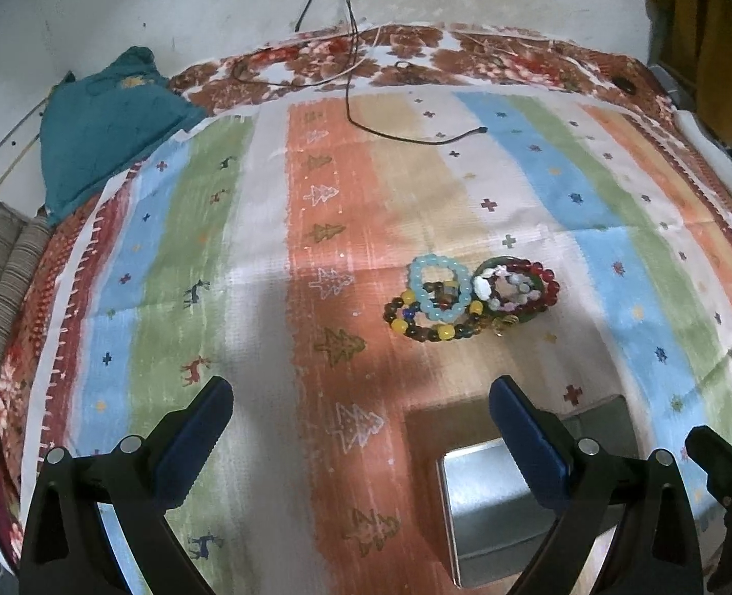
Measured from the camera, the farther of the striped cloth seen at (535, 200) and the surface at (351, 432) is the striped cloth seen at (535, 200).
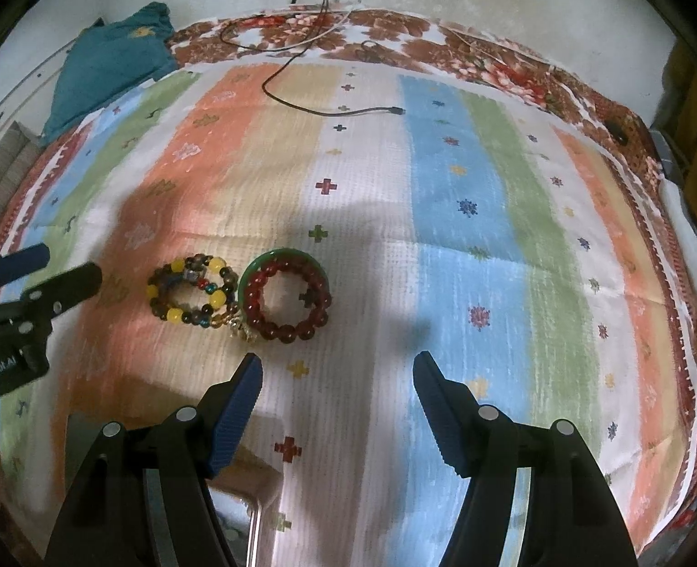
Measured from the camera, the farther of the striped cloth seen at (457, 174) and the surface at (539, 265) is the striped cloth seen at (457, 174).
